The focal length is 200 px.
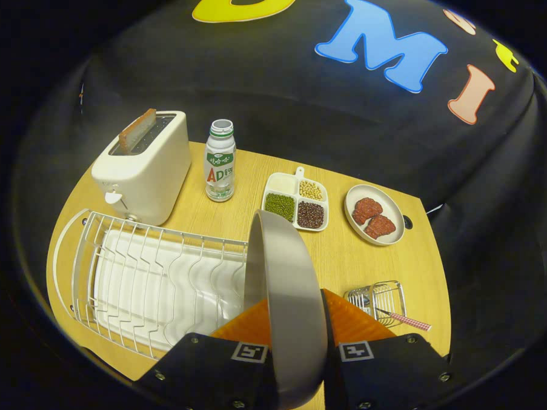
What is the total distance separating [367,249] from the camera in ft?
1.406

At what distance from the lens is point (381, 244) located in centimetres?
42.5

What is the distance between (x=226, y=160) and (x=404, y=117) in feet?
1.803

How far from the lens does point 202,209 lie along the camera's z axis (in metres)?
0.406

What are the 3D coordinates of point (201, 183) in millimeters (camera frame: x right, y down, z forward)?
(-172, -58, 448)

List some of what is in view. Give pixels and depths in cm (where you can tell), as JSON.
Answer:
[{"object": "rack", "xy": [150, 286], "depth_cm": 27.3}, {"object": "basket", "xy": [380, 300], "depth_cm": 33.8}, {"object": "spoon", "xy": [398, 318], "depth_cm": 23.4}, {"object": "held plate", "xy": [289, 292]}]

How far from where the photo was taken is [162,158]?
295 mm

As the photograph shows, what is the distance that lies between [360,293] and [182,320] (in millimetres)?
320

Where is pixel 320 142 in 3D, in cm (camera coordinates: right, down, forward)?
(14.4, -23.1, 59.4)

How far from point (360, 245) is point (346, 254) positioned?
0.050m

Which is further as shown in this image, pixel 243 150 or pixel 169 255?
pixel 243 150

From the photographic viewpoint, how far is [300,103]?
48.0 centimetres

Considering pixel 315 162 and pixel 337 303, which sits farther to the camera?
pixel 315 162

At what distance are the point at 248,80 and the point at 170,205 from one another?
1.301ft

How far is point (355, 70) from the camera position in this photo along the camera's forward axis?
0.372 metres

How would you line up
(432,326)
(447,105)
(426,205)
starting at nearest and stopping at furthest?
(432,326), (447,105), (426,205)

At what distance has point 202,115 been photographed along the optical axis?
51.0 cm

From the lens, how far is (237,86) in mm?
437
